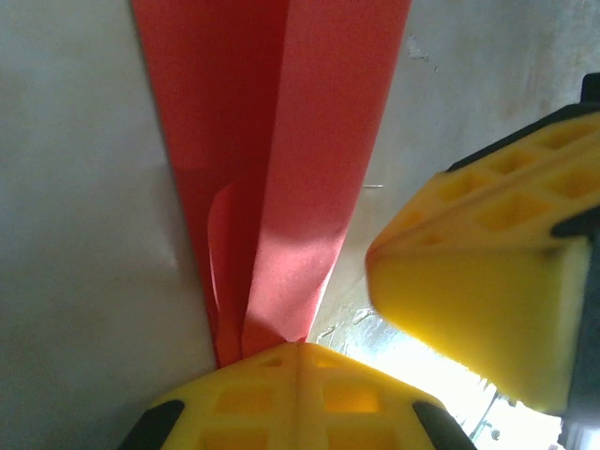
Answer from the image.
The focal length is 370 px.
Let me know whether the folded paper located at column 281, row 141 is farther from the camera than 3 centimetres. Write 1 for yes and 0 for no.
1
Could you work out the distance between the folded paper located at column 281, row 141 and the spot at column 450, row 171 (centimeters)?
5.0 centimetres or so.
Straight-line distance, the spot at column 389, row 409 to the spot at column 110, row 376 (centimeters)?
Just about 4.8 centimetres.
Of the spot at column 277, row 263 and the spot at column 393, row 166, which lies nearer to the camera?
The spot at column 277, row 263, by the look of it.
